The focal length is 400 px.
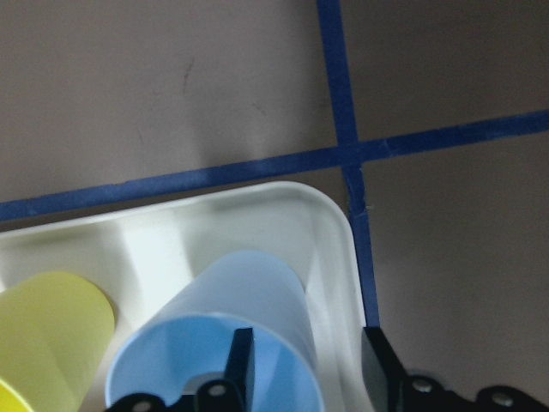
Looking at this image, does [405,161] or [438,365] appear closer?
[405,161]

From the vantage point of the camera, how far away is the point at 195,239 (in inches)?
8.17

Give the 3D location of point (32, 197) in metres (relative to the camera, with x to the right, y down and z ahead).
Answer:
(-0.128, -0.005, 0.207)

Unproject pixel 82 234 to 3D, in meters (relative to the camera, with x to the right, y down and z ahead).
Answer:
(-0.101, 0.014, 0.208)

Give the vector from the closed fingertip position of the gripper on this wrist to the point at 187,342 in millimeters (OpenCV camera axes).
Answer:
(-54, 5, 23)

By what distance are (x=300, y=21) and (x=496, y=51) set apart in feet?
0.292

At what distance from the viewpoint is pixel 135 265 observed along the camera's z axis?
0.698 ft

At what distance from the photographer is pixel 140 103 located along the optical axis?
19.1 centimetres

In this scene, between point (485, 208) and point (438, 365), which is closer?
point (485, 208)

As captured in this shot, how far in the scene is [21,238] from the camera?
20.9 centimetres

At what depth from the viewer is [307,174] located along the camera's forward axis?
0.653 ft

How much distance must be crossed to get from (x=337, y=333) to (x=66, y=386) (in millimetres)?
133

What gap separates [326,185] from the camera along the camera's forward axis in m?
0.200

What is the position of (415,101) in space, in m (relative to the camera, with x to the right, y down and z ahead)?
(0.065, -0.050, 0.186)

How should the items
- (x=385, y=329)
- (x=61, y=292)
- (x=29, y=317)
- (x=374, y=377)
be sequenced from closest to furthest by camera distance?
1. (x=374, y=377)
2. (x=29, y=317)
3. (x=61, y=292)
4. (x=385, y=329)

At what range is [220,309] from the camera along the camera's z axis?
13.8 cm

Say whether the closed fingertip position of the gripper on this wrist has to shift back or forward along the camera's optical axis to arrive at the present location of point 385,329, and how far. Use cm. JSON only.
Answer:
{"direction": "forward", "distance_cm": 6.4}

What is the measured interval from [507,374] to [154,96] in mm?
247

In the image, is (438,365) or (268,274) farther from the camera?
(438,365)

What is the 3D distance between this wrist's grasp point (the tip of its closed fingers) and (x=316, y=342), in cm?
6.6

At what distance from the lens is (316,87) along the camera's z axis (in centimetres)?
18.6

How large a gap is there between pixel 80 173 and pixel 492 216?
21.1 centimetres

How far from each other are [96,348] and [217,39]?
15.8 centimetres

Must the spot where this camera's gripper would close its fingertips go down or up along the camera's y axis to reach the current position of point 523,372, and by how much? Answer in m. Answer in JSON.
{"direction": "down", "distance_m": 0.038}

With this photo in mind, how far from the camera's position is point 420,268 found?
0.212 metres

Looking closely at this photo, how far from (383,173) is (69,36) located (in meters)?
0.162

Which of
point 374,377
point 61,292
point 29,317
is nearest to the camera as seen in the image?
point 374,377
